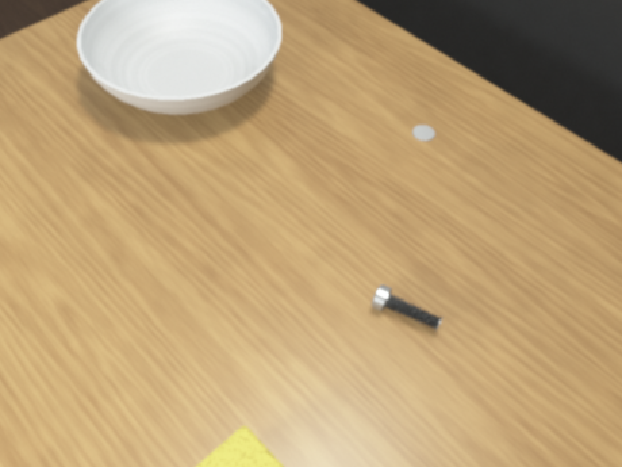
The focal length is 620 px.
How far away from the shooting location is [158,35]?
62.2cm

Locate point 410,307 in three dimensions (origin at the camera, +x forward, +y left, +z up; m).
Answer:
(0.441, -0.070, -0.053)

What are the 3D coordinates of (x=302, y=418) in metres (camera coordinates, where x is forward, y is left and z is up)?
(0.400, 0.006, -0.121)

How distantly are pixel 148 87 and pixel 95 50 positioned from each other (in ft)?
0.184

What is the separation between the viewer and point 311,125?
0.569 meters

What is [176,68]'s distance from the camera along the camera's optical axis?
603mm

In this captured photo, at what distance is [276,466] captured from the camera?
0.347 meters

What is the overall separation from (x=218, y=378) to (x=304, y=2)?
44.2 centimetres

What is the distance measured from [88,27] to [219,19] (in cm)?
12.8

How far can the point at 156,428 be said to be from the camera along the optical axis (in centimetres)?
39.1

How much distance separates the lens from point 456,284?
1.544 ft

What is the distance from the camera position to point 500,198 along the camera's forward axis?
20.69 inches

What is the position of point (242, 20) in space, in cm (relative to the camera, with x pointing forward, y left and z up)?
(61.9, 6.7, 20.7)

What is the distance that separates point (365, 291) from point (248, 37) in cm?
29.6

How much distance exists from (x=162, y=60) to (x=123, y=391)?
342mm

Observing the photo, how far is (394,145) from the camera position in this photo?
0.558 metres

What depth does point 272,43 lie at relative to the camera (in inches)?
22.92
